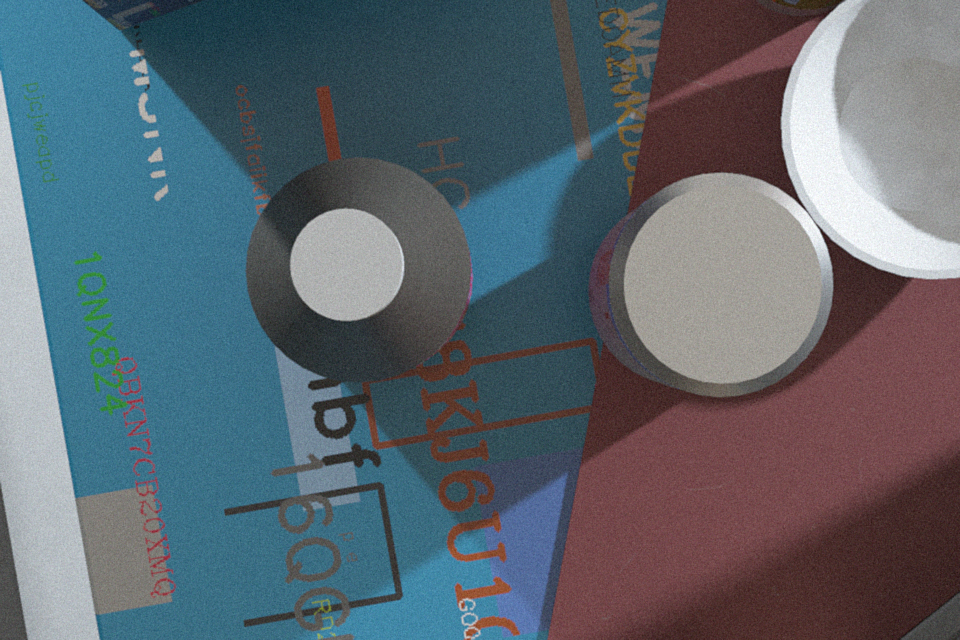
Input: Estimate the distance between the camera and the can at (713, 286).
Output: Approx. 59.2 cm.
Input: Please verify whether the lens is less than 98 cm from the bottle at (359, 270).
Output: Yes.
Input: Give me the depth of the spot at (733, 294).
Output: Approx. 59.2 cm.
